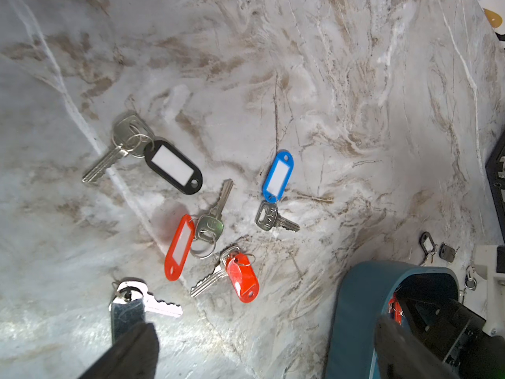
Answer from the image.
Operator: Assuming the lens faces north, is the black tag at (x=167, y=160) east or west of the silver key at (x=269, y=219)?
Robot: west
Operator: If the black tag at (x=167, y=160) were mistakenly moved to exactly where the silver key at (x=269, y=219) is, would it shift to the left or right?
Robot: right
